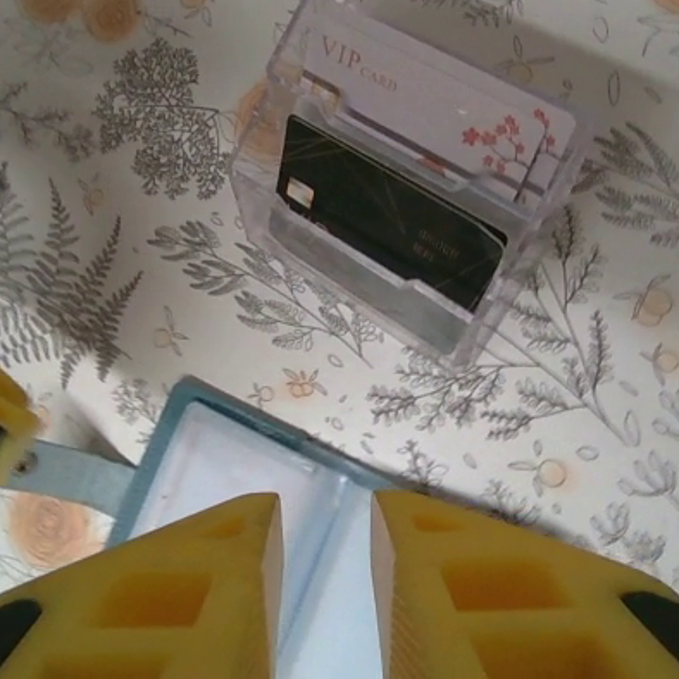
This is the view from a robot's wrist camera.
Camera view: the dark VIP card near (x=400, y=223) left or right of the gripper? -> right
Camera view: the pale VIP card near (x=423, y=105) left or right of the gripper? -> right
Need depth of the pale VIP card near (x=423, y=105) from the camera. (Unit: inches) -> 8.3 inches
